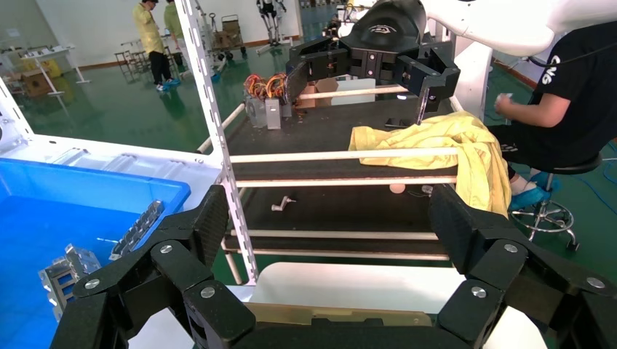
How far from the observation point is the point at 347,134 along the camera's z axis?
142.2 cm

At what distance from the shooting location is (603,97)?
1.218 m

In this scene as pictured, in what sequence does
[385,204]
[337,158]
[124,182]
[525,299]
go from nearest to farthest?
1. [525,299]
2. [124,182]
3. [337,158]
4. [385,204]

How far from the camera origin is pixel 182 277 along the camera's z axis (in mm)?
93

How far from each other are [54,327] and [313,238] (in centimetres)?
112.7

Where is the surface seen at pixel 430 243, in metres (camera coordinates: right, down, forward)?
(0.527, 0.286, 1.376)

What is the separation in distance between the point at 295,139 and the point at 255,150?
19.7 centimetres

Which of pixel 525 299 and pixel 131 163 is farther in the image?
pixel 131 163

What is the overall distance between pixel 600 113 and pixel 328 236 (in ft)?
3.966

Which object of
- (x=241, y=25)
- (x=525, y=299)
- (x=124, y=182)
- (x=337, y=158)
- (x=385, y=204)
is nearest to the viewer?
(x=525, y=299)

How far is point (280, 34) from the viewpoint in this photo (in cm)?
589.3

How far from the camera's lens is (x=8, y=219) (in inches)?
20.20

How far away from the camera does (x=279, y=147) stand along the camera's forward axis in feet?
4.619

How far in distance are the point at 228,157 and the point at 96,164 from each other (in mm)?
286

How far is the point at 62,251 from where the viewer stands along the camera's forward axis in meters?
0.463

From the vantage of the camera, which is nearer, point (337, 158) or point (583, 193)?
point (337, 158)

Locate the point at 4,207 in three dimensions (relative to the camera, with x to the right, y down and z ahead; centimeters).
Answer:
(-52.1, 5.0, 53.6)

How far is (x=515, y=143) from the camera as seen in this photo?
1480mm

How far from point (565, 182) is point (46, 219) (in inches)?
112.20

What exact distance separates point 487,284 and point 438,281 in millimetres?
733

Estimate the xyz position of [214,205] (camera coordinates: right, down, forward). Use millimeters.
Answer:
(-42, 12, 141)

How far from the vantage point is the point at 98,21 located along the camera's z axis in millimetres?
5522

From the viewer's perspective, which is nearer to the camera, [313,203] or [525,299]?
[525,299]
